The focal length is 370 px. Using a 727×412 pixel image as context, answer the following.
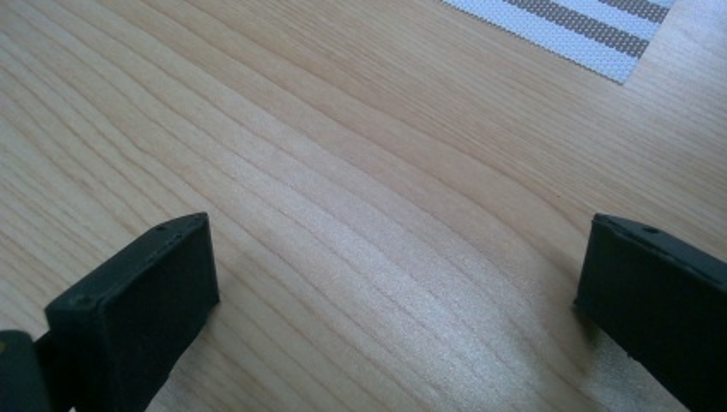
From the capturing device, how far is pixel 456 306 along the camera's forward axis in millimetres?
98

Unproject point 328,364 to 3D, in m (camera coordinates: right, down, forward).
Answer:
(-0.009, 0.039, 0.092)

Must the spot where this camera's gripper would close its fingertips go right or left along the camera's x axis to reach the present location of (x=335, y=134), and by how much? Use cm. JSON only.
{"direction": "left", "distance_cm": 1.8}

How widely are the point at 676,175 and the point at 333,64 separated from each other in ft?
0.381

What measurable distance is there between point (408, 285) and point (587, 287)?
42 millimetres

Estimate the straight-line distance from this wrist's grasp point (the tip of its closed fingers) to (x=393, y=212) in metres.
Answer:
0.006

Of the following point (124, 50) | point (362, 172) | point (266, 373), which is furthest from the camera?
point (124, 50)

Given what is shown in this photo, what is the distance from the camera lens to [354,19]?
144mm

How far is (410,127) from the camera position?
122mm

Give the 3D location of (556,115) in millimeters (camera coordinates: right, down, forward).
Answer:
(64, -30, 123)

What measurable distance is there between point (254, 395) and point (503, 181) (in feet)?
0.296

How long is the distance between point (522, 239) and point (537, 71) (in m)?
0.065

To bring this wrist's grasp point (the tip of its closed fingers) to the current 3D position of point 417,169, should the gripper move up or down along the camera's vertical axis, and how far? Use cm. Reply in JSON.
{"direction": "up", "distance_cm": 1.8}

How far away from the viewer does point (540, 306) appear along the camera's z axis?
0.320 ft

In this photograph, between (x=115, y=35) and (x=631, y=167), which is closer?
(x=631, y=167)

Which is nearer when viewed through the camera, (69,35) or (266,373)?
(266,373)

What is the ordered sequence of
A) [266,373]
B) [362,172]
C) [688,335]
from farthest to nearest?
[362,172] → [266,373] → [688,335]

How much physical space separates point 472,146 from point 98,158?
0.388ft

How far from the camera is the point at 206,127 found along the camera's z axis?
0.399 ft

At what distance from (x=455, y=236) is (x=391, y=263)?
2.0cm

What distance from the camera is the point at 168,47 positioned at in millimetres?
138

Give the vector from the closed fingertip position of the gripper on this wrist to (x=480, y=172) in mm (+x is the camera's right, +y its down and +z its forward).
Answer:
(27, -17, 2)

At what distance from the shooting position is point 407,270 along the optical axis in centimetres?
10.2

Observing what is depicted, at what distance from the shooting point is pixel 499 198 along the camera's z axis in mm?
111

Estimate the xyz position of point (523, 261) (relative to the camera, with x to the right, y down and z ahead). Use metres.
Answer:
(0.044, 0.016, 0.103)

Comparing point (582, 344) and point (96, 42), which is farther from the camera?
point (96, 42)

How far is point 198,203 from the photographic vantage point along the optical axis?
11.0cm
